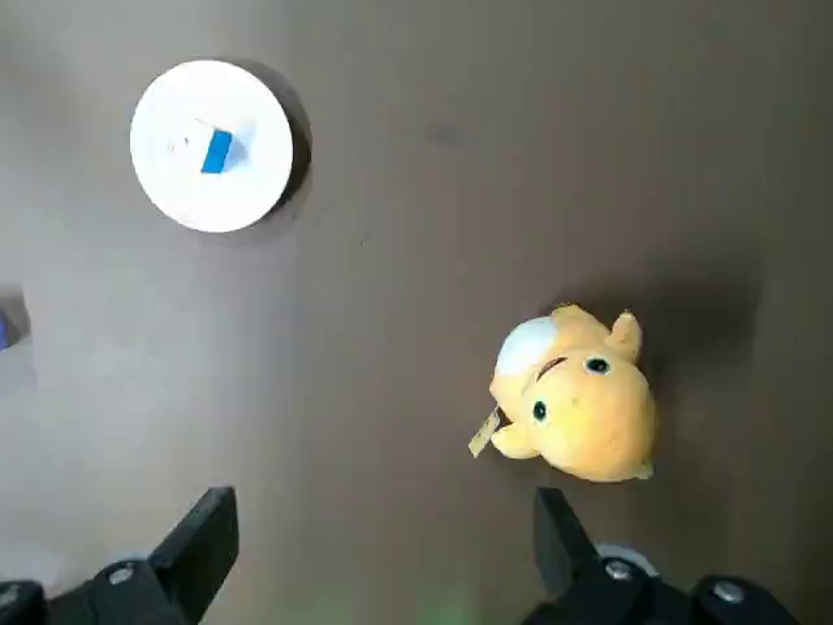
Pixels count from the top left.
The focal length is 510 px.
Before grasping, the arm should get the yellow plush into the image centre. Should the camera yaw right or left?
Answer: right
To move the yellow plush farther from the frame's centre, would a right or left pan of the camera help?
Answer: left
